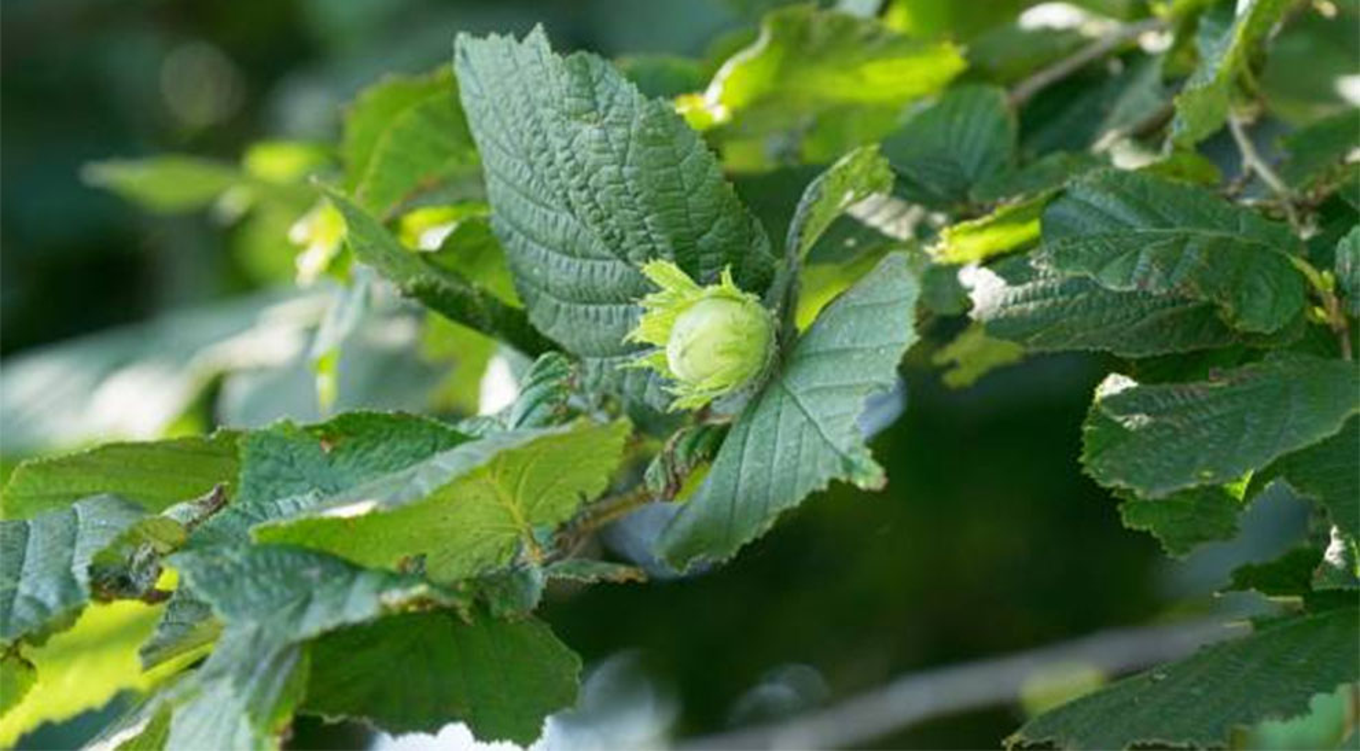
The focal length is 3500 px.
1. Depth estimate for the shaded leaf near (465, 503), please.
58.0 cm
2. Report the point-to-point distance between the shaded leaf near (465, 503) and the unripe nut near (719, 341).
5.3 cm
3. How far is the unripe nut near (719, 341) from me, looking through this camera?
59.6 cm
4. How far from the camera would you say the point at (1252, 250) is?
63.1 cm
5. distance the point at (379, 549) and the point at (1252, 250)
17.2 cm
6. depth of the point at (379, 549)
56.9 cm
